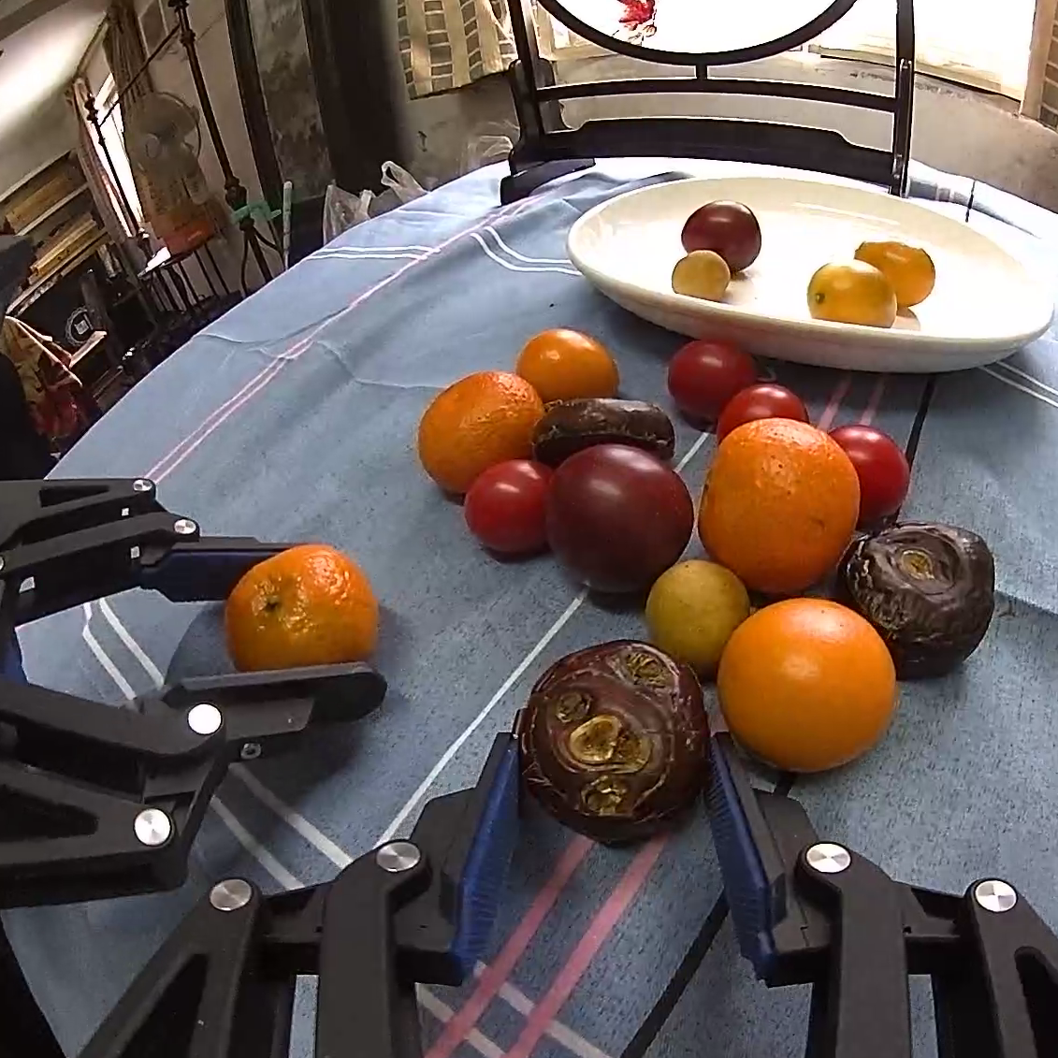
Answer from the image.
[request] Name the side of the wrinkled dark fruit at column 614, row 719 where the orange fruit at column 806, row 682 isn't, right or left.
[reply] left
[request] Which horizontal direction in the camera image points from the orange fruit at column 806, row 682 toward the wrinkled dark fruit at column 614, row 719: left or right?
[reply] left
